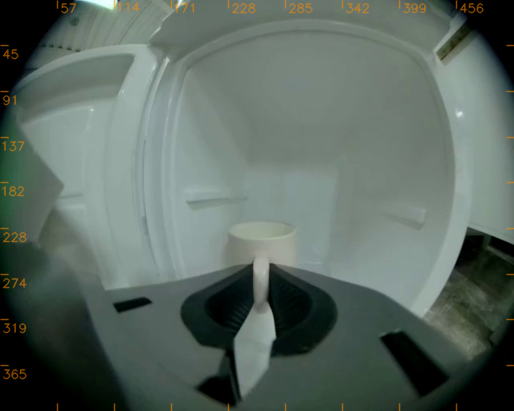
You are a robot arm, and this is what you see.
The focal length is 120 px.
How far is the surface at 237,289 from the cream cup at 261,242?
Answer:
4.9 cm
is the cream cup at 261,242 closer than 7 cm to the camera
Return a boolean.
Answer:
false
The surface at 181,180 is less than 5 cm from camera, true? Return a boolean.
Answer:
false
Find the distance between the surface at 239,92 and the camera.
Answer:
14.4 cm
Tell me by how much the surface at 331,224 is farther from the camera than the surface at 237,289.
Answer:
12.8 cm
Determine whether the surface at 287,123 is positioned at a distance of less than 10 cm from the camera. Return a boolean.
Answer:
false
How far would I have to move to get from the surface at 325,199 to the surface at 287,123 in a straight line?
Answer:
15.7 cm
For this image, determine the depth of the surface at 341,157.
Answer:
18.0 cm
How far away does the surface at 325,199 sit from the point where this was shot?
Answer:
20.3 cm
